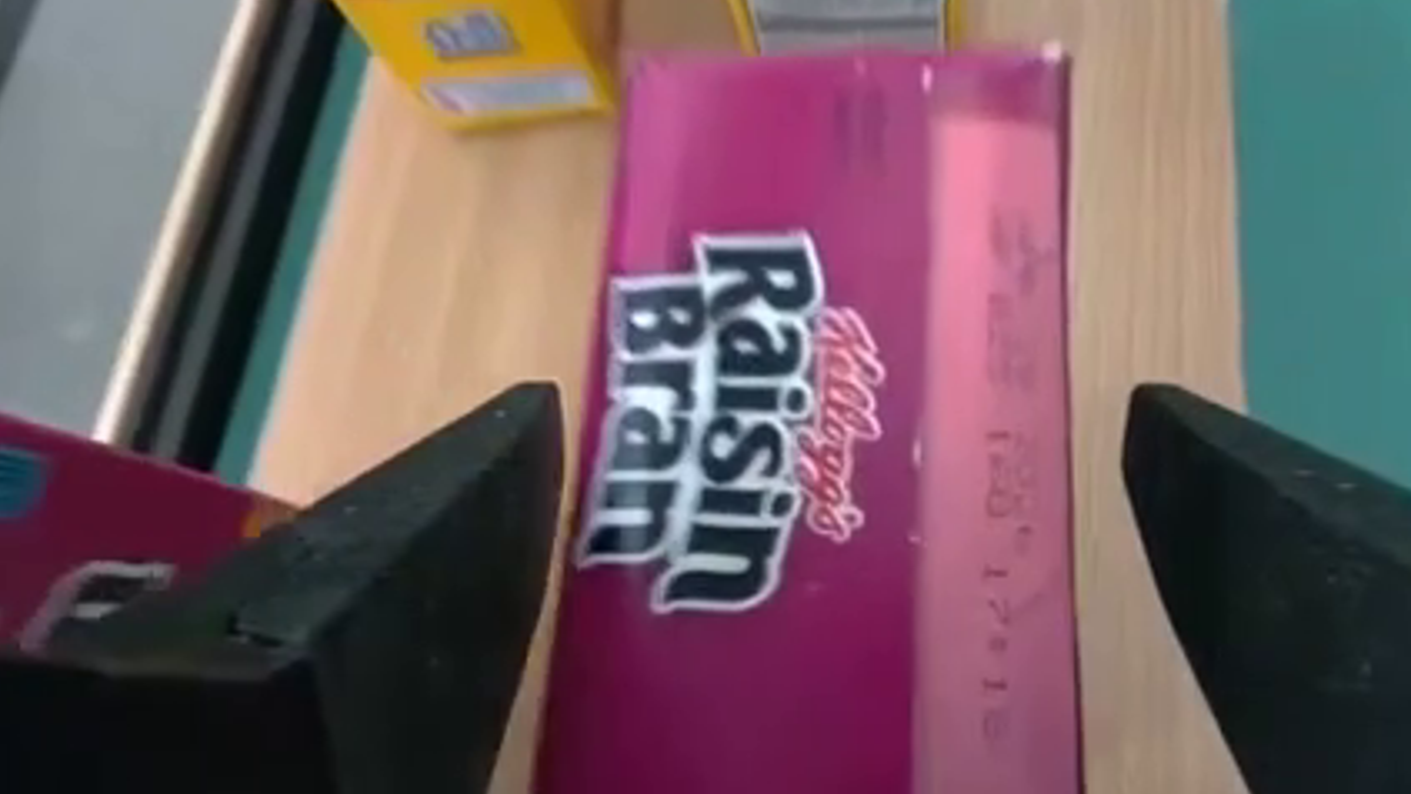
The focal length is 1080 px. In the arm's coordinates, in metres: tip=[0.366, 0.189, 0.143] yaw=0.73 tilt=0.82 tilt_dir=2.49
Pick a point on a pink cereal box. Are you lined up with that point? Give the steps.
Pink cereal box: pixel (825, 432)
Spot straight below the gripper: (850, 428)
Error right in the picture ≈ 0.000 m
Error up in the picture ≈ -0.007 m
Picture right, in the arm's axes = (cos(yaw), sin(yaw)) = (cos(0.73), sin(0.73)) = (0.745, 0.667)
Picture up, in the arm's axes = (-sin(yaw), cos(yaw)) = (-0.667, 0.745)
Move = error right × picture right + error up × picture up = 0.000 × (0.745, 0.667) + (-0.007) × (-0.667, 0.745) = (0.005, -0.005) m
Goal = tip + move = (0.366, 0.189) + (0.005, -0.005) = (0.371, 0.184) m
Distance to move = √(0.005² + (-0.005)²) = 0.007 m
Lined up (within 0.02 m)? 0.007 < 0.02, so yes
